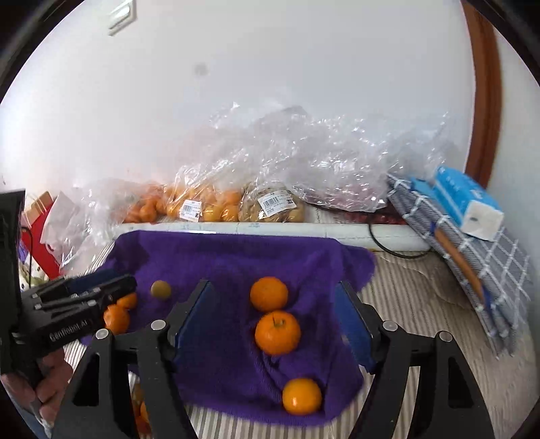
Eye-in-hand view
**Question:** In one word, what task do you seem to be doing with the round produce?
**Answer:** sorting

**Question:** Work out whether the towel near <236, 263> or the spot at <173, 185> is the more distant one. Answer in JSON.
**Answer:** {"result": "spot at <173, 185>"}

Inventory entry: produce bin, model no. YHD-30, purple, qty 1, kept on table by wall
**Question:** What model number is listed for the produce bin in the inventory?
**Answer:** YHD-30

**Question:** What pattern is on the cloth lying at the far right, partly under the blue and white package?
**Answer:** a checked grid

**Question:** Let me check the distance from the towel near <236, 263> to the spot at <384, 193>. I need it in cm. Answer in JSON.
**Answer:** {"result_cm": 22.3}

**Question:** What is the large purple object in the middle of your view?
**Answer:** a shallow bin

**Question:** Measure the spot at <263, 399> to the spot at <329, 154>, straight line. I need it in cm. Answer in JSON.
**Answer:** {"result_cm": 35.0}

